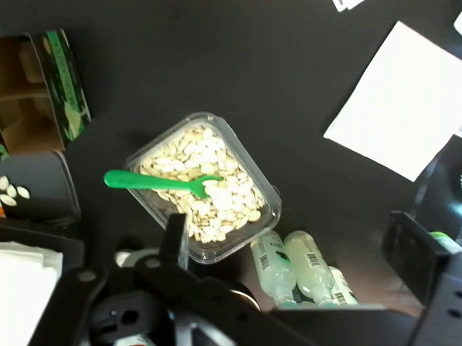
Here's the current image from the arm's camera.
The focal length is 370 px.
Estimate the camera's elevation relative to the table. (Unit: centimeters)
47.2
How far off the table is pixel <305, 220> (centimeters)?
0.0
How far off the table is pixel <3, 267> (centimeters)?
9.5
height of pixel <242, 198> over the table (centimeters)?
5.2
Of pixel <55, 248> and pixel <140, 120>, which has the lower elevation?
pixel <140, 120>
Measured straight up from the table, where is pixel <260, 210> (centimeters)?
4.8
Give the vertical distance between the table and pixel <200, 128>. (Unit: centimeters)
4.0
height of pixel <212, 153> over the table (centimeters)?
3.8
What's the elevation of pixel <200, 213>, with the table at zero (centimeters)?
5.0
